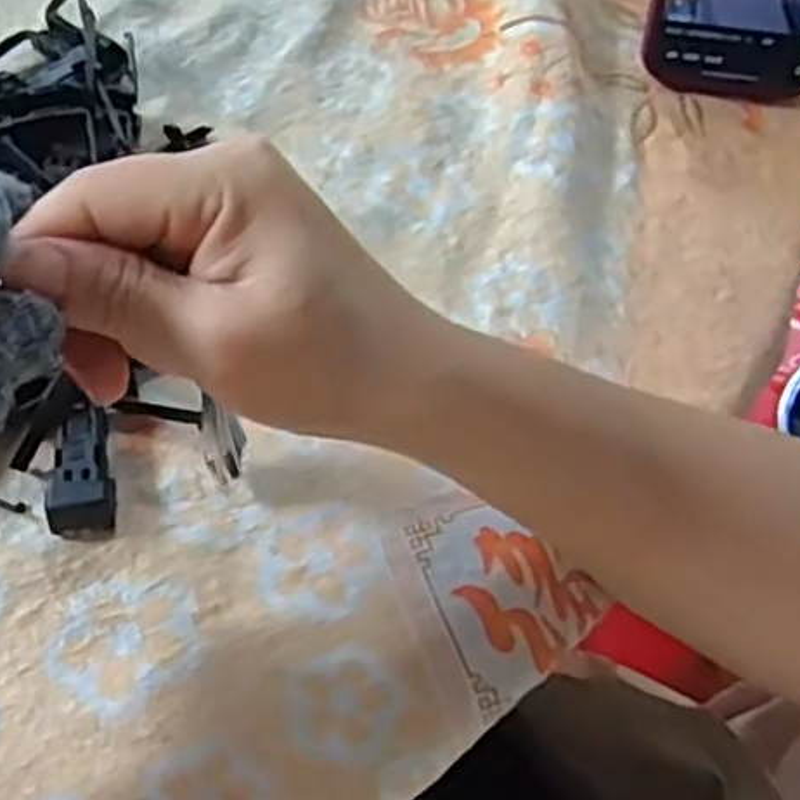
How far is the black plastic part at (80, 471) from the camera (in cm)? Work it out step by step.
Edge pixels: (85, 405), (85, 539)
Physical span ~ 4.3 cm
Span in pixels = 539 - 405 = 134 px
Focal length ~ 1040 px
Depth = focal length * physical span / span in pixels = 1040 * 4.3 / 134 = 33.4 cm
